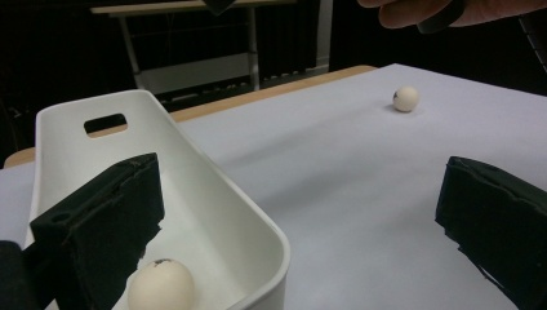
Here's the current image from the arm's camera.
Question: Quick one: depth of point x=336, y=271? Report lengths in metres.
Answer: Approximately 0.216m.

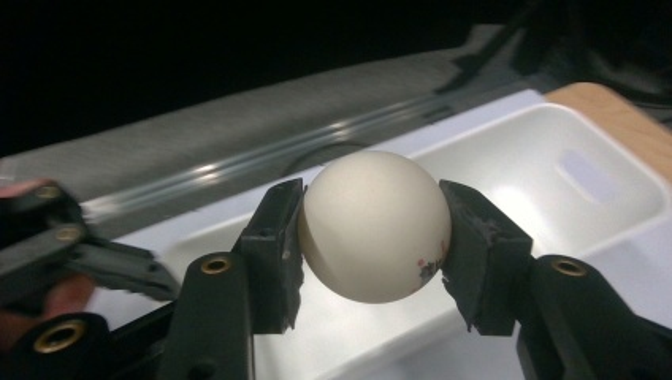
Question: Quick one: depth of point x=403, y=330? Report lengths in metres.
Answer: Approximately 0.245m.

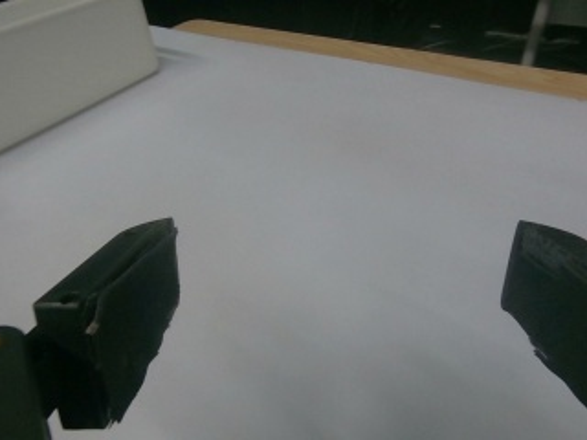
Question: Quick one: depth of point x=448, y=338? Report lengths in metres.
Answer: Approximately 0.195m.

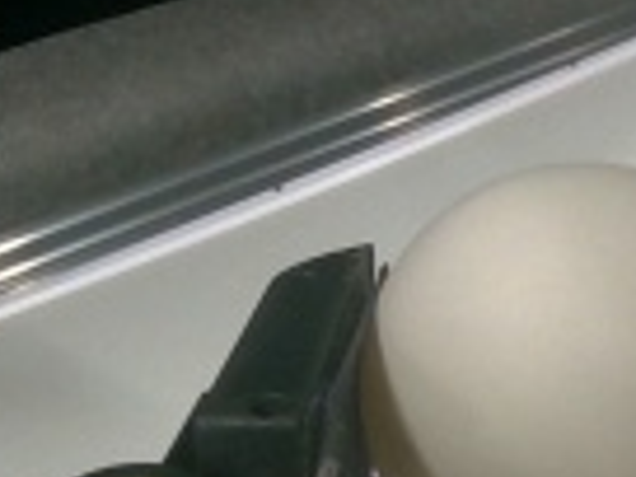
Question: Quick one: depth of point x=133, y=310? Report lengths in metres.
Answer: Approximately 0.249m.

